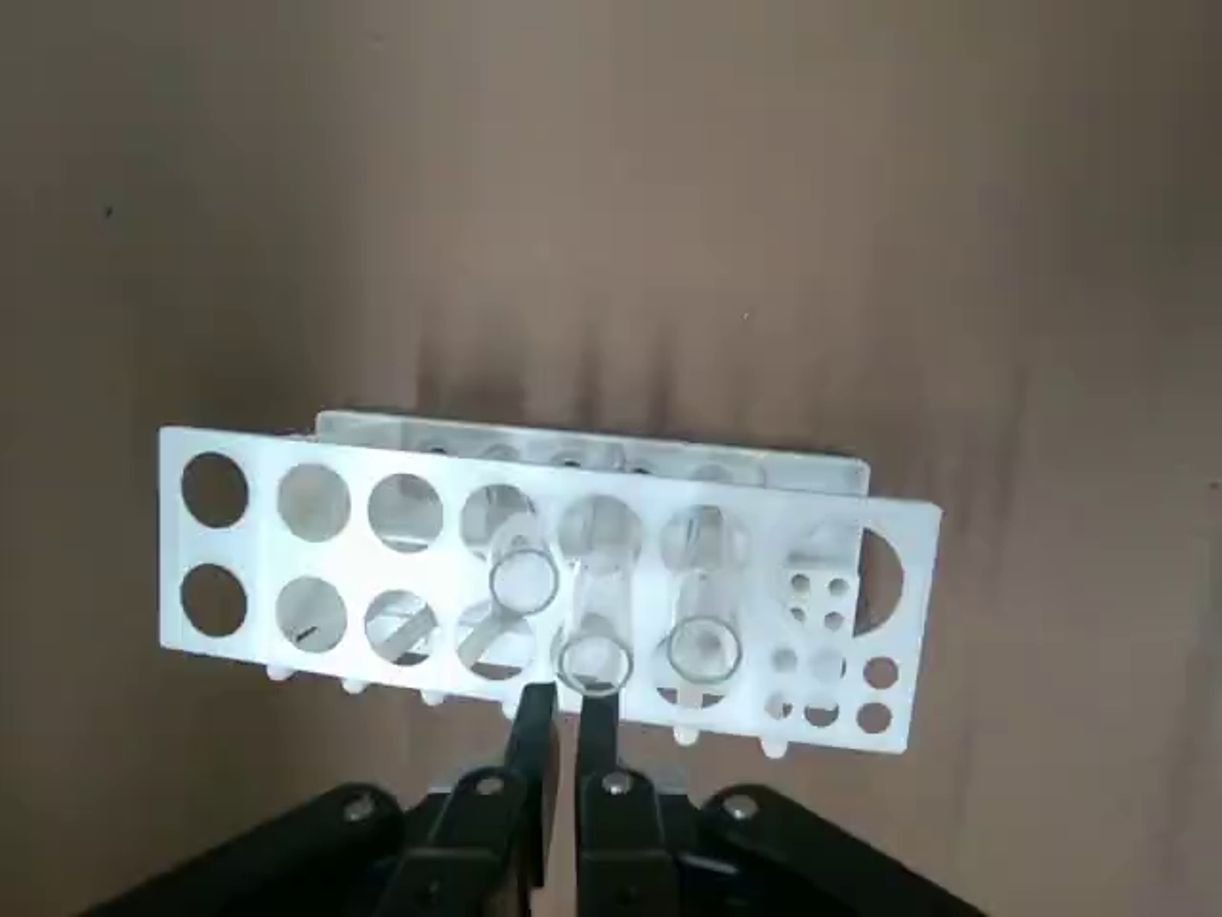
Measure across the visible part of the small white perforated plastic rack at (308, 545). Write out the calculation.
True span ≈ 21.7 cm
Edge pixels: (162, 546), (924, 617)
Apparent span = √((924 − 162)² + (617 − 546)²) = 765 px
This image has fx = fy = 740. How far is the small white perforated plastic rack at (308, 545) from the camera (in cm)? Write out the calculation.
Distance from the camera = focal length × true span / apparent span = 740 × 21.7 / 765 = 21.0 cm
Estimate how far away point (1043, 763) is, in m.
0.287
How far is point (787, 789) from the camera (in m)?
0.303
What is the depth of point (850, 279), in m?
0.274
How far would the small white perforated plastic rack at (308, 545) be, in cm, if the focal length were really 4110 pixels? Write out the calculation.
Distance from the camera = focal length × true span / apparent span = 4110 × 21.7 / 765 = 116.6 cm
